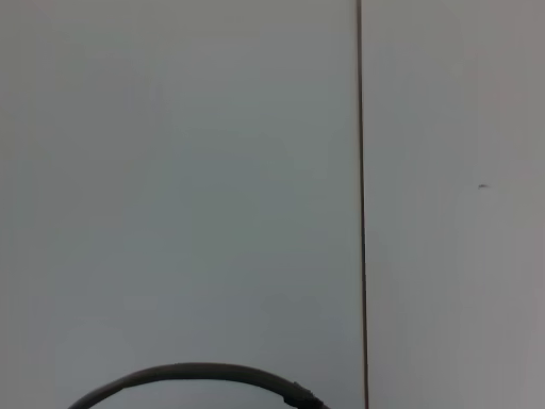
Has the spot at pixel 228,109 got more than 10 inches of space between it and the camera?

Yes

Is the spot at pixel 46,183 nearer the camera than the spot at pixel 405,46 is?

No

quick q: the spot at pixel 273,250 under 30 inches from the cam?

Yes

